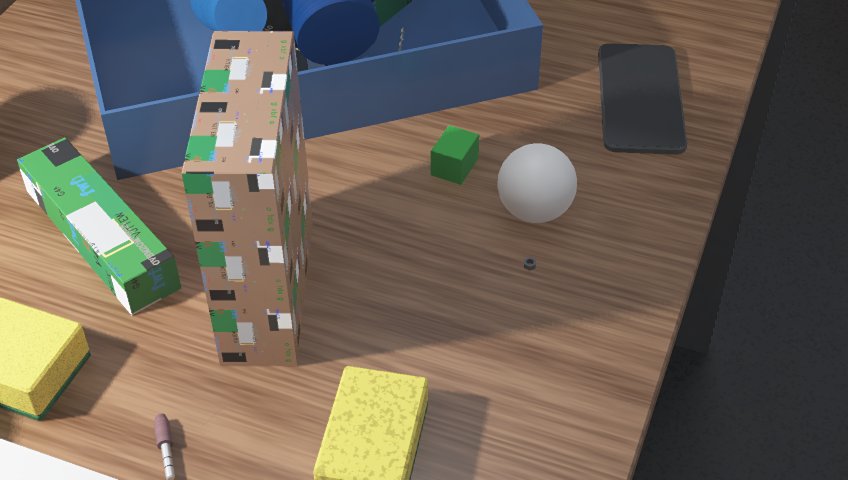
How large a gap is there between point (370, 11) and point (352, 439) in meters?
0.42

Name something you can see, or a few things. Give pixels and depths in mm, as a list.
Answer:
- block (454,154): 1066 mm
- plug (165,443): 884 mm

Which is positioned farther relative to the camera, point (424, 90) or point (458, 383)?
point (424, 90)

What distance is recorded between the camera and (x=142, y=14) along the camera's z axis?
125.9cm

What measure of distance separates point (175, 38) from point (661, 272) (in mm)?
545

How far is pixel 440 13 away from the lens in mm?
1257

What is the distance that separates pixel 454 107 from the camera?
115.7 cm

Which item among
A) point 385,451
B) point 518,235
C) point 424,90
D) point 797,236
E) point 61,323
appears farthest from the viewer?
point 797,236

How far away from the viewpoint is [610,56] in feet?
3.93

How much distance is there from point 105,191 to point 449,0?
0.43 meters

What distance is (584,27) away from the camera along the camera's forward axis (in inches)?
48.96

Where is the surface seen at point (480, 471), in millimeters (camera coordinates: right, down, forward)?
(40, 165, 876)

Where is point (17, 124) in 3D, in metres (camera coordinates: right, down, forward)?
(-0.378, -0.107, 1.144)

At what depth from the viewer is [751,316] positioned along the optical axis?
209.2 cm

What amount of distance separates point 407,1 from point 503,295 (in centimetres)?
40.5

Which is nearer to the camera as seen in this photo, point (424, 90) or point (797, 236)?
point (424, 90)

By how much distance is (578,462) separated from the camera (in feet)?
2.89

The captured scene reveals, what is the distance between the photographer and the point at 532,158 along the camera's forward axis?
3.309 feet
